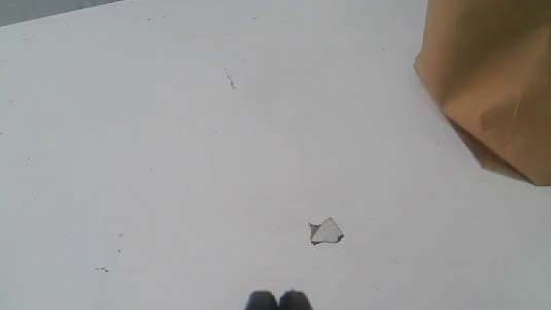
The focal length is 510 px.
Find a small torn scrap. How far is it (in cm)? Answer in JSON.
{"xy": [326, 231], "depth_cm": 31.9}
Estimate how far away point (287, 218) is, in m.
0.33
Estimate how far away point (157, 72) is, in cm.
49.9
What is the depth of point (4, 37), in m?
0.61
